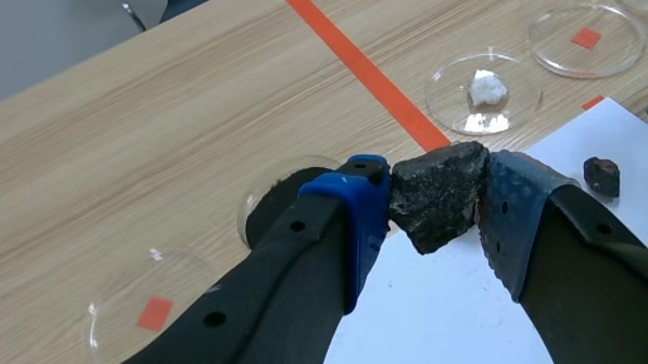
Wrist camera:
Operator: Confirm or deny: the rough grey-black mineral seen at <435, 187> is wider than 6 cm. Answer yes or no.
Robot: No
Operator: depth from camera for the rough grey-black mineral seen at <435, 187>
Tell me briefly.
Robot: It's 13.0 cm away.
